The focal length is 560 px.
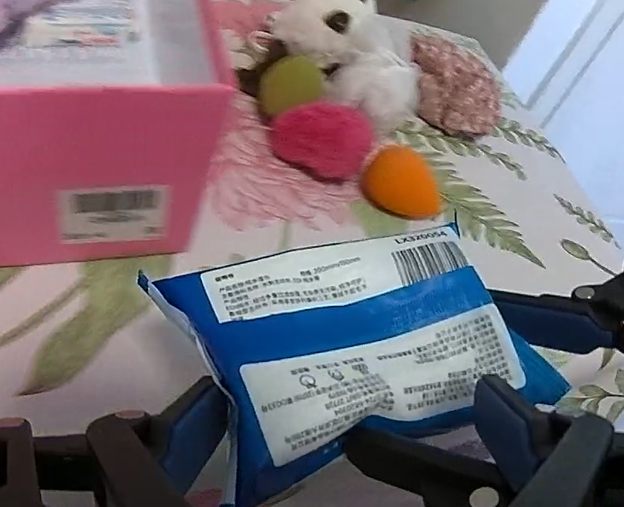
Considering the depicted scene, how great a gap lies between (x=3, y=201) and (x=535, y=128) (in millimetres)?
459

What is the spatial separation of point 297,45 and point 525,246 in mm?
223

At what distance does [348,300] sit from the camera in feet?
0.562

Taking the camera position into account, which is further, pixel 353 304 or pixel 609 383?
pixel 609 383

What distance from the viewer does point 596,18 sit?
2.243 feet

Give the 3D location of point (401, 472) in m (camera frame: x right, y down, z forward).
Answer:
(0.024, 0.060, 0.143)

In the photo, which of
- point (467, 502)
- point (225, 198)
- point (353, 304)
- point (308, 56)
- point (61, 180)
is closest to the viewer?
point (467, 502)

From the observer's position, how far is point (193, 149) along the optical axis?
220mm

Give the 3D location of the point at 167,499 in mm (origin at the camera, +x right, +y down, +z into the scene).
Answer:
(-21, 35, 71)

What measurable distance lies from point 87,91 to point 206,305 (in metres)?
0.088

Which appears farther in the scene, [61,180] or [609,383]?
[609,383]

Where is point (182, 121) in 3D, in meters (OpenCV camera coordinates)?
(-0.050, -0.050, 0.205)

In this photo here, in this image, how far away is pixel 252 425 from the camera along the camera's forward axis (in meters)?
0.139

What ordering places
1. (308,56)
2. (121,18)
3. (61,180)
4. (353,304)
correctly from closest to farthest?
(353,304) → (61,180) → (121,18) → (308,56)

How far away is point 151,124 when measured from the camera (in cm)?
20.1

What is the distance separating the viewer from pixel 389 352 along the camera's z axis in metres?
0.165

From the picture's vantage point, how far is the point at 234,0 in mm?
450

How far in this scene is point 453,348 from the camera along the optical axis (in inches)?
6.74

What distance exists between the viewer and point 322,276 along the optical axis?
175 mm

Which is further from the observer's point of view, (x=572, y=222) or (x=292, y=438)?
(x=572, y=222)

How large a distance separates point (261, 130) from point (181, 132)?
155mm

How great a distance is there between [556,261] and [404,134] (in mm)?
148

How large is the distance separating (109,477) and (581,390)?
0.328 metres
